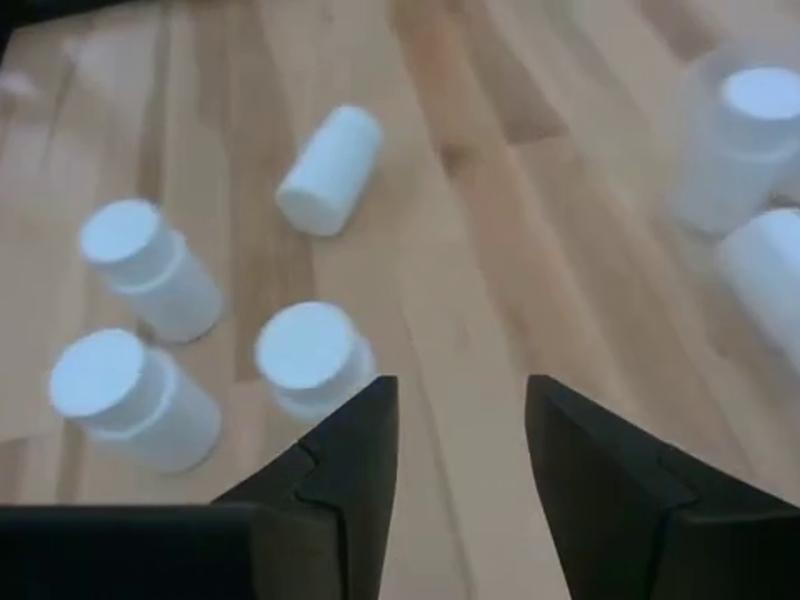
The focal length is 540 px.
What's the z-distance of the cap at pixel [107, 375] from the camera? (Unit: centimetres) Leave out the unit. 19.7
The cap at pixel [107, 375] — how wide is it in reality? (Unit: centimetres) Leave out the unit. 4.0
